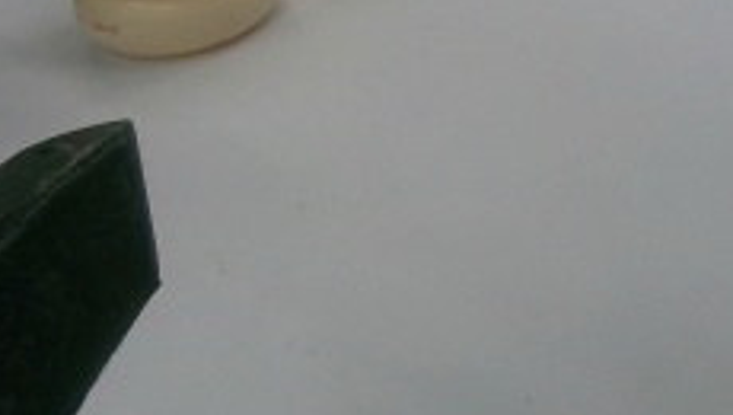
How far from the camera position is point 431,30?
0.34 meters

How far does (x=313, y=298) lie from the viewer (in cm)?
21.0

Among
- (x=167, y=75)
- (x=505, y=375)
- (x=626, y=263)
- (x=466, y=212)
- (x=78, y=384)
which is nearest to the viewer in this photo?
(x=78, y=384)

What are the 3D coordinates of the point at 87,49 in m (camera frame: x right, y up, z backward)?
(-0.143, 0.082, -0.371)

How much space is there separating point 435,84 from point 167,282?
13.7 centimetres

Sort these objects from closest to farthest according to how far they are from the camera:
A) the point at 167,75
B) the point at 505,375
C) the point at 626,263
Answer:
the point at 505,375 < the point at 626,263 < the point at 167,75

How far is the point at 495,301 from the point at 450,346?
0.77 inches

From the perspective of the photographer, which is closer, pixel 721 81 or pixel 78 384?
pixel 78 384

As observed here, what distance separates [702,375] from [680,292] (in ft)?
0.09

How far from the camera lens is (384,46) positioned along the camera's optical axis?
0.33 m

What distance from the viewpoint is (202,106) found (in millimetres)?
307

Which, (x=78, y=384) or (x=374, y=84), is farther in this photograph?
(x=374, y=84)

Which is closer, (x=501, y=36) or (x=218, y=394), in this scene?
(x=218, y=394)

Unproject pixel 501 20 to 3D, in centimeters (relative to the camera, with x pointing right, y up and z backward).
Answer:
(6.8, 9.3, -33.4)

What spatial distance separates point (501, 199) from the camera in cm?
22.9

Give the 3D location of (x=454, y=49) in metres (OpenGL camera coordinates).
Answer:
(0.041, 0.074, -0.317)

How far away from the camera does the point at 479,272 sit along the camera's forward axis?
8.09 inches

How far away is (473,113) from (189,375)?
0.474ft

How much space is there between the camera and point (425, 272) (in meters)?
0.21

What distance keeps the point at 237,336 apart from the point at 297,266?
3.0 centimetres

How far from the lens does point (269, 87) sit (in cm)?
31.2

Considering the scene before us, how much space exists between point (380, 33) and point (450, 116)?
8.7cm

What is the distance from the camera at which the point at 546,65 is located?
292 millimetres
